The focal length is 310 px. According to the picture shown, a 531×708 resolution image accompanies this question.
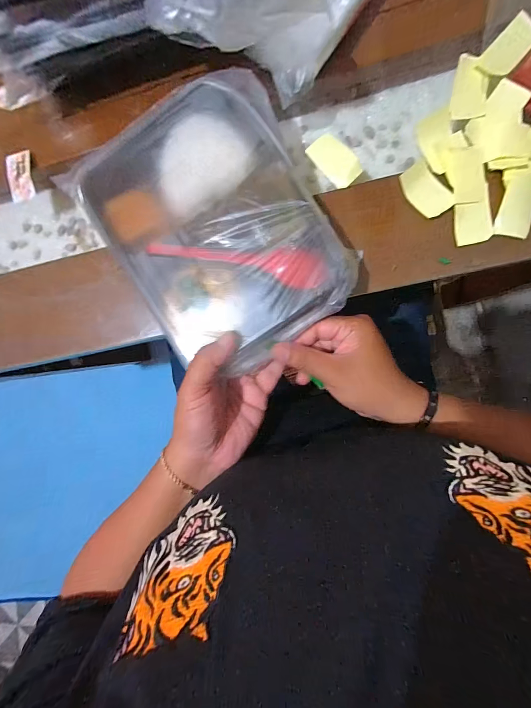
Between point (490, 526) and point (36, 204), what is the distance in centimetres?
54.3

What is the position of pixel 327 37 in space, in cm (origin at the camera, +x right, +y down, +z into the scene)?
(5.5, -27.8, 26.9)

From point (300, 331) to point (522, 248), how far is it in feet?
0.713

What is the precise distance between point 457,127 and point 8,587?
6.731ft

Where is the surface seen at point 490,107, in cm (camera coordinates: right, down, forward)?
(20.4, -22.3, 27.8)

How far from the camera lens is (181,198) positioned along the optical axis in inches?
10.84

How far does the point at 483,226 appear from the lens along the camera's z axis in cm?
28.0

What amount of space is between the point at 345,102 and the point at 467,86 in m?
0.118

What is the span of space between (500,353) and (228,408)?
93.8 centimetres

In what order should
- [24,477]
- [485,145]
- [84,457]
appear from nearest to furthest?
[485,145], [24,477], [84,457]

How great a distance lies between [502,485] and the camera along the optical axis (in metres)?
0.179

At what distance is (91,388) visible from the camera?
5.264 ft

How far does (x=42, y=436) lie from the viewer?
1471 millimetres

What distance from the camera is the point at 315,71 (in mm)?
281

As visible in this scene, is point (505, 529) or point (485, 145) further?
point (485, 145)

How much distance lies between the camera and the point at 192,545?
183 millimetres

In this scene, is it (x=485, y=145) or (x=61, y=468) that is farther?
(x=61, y=468)

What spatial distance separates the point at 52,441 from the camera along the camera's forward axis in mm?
1517

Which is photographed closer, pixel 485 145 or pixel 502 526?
pixel 502 526

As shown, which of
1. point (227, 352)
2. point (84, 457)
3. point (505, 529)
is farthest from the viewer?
point (84, 457)

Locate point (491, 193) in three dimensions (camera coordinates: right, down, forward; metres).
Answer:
(0.206, -0.146, 0.279)

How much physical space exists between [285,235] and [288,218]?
0.58 inches

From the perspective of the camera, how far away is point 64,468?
156.5 cm
